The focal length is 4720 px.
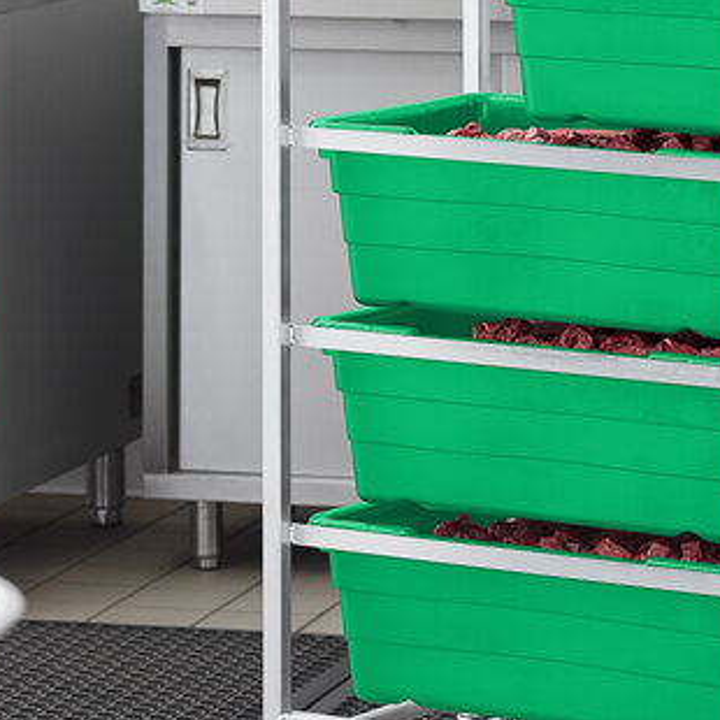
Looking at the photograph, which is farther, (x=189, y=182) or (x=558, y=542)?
(x=189, y=182)

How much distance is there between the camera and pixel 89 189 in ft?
28.2

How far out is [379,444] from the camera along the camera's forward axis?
18.9ft

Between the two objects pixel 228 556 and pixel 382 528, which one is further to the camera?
pixel 228 556

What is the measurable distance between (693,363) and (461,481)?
1.39 ft

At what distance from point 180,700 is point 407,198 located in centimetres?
171

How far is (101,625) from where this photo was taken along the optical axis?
7.86m

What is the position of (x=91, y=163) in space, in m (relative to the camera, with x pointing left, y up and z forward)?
(0.49, 0.36, 8.60)

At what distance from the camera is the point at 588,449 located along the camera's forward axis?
554 centimetres

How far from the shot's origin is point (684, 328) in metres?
5.45

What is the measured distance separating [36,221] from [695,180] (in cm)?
308

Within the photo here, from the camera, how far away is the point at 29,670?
24.3 feet

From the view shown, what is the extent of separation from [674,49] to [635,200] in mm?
179

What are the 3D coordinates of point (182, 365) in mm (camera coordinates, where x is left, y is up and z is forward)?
(314, -10, 8363)

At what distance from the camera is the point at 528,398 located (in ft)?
18.3

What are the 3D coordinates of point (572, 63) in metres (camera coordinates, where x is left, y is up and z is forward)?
(-0.25, 0.35, 5.52)

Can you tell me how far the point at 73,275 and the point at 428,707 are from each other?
277 centimetres

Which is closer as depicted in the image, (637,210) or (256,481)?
(637,210)

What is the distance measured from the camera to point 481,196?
18.2 ft

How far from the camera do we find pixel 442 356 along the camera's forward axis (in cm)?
558

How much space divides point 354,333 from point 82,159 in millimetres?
2926
